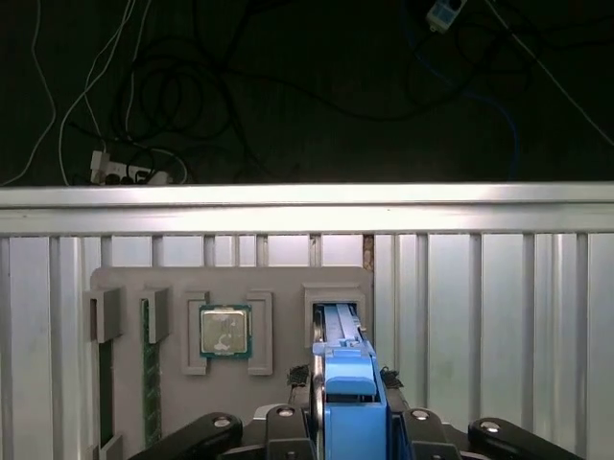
**i need the depth for the grey slotted tray located at (279, 288)**
approximately 10.9 inches

**Has the spot at pixel (299, 209) got more than 16 inches of space between it and the camera?**
no

**Tell me which of the spot at pixel (17, 134) and the spot at pixel (520, 260) is more distant from the lens.**
the spot at pixel (17, 134)

**How far off is the spot at pixel (520, 260) from the grey slotted tray located at (279, 288)?**
approximately 7.1 inches

**Who's closer to the camera, the spot at pixel (188, 123) or the spot at pixel (262, 377)?**
the spot at pixel (262, 377)

**How far from the camera would you say the spot at pixel (572, 19) is?**
approximately 42.4 inches

**60 inches — is the spot at pixel (612, 136) closer than that to the camera?**
yes

**Between the spot at pixel (299, 209) and the spot at pixel (612, 136), what's the distance?**
approximately 48.6 inches

